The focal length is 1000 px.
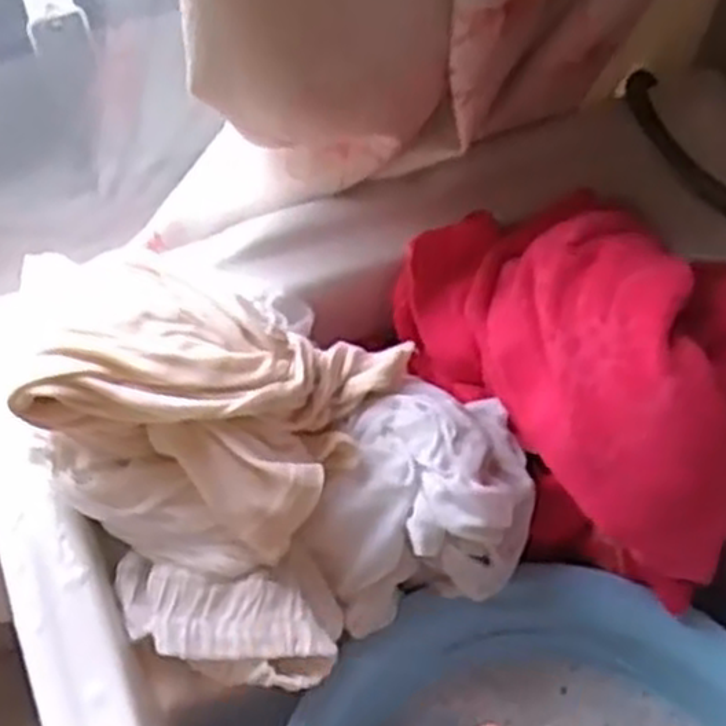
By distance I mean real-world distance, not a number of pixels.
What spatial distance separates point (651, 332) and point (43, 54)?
637 mm

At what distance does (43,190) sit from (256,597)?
25.25 inches

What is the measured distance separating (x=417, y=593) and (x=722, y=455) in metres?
0.186

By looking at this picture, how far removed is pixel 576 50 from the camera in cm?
57.1

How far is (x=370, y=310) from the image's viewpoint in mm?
630

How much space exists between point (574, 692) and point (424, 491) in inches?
8.06

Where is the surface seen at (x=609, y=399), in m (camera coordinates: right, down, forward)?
(0.121, 0.021, 0.519)

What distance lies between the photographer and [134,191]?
2.924ft

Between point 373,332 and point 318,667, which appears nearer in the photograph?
point 318,667

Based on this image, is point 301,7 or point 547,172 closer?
point 301,7

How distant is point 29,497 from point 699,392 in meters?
0.346

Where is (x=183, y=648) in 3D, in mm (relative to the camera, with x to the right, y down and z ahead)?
(-95, 151, 506)

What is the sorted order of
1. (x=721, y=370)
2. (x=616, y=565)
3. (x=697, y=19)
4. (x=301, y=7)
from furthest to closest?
1. (x=697, y=19)
2. (x=616, y=565)
3. (x=721, y=370)
4. (x=301, y=7)

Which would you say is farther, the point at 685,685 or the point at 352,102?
the point at 685,685

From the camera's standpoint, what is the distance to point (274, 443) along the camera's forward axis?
503 mm

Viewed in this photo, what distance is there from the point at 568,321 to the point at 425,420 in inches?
3.38

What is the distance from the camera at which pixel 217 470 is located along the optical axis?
49.2 centimetres

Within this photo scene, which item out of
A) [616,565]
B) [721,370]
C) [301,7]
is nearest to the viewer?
[301,7]

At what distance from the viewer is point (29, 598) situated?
1.667ft

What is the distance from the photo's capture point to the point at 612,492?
53.3 centimetres

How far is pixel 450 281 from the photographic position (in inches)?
24.54

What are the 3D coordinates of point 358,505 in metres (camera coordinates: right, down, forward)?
(-0.003, 0.076, 0.529)

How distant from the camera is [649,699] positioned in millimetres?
628
